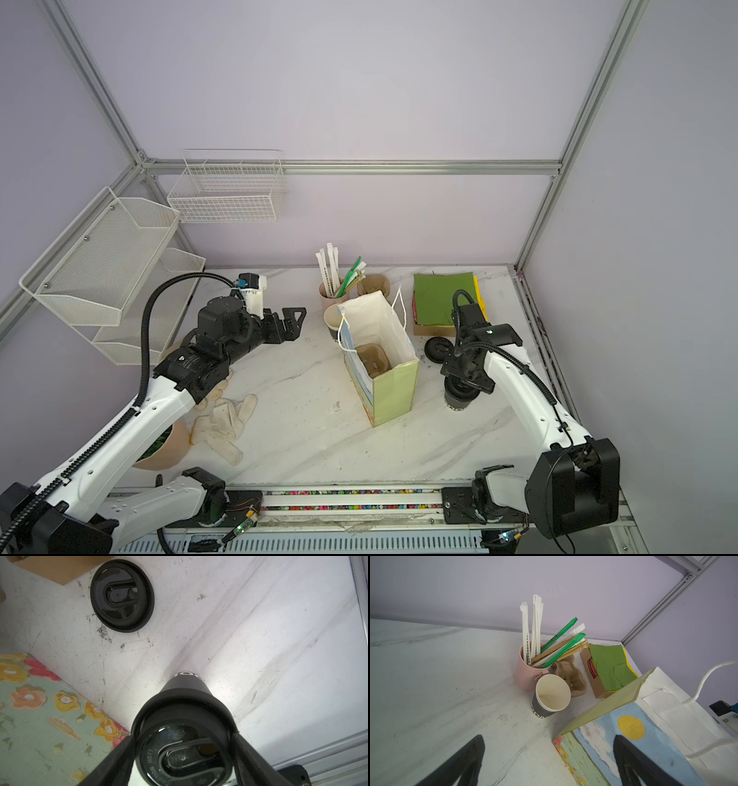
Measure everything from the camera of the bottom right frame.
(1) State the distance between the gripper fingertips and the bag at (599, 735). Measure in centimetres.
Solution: About 14.1 cm.
